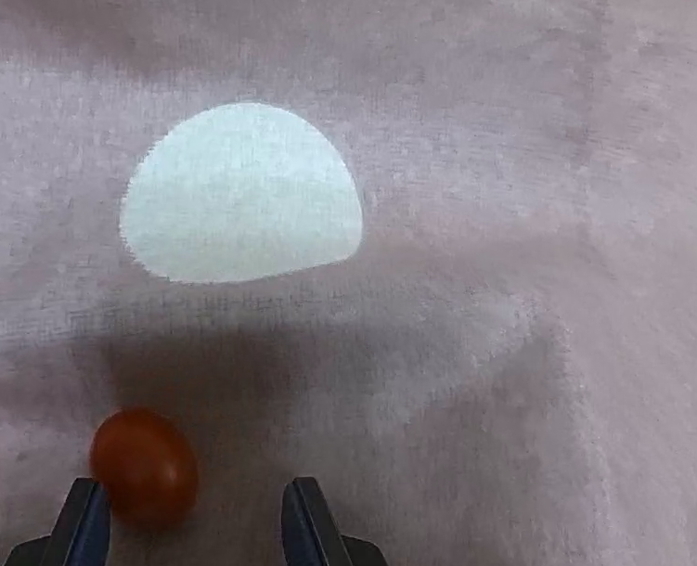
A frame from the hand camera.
So how far away from us is the spot at (174,402) in this picture?
1) 22.7 centimeters
2) 7.2 centimeters
3) 12.8 centimeters
3)
Along the viewing direction, how far away is the egg-shaped tomato seen at (145,467)?
1) 20.3 centimeters
2) 11.5 centimeters
2)
If I'm looking through this camera, how far away is the spot at (520,19)?
1) 15.9 centimeters
2) 8.1 centimeters
1)
What's the depth to the spot at (100,30)?
1) 14.4 centimeters
2) 9.3 centimeters
1)
So how far away from us is the spot at (619,211) in this picture?
1) 18.3 centimeters
2) 34.3 centimeters
3) 64.4 centimeters
4) 120.8 centimeters
1)
Which is farther out, the spot at (57,343) or the spot at (283,197)?
1) the spot at (283,197)
2) the spot at (57,343)
1)
How far is the spot at (373,288) from where the picture was taken?
1) 6.9 centimeters
2) 1.8 centimeters
3) 3.5 centimeters
4) 13.6 centimeters
4)
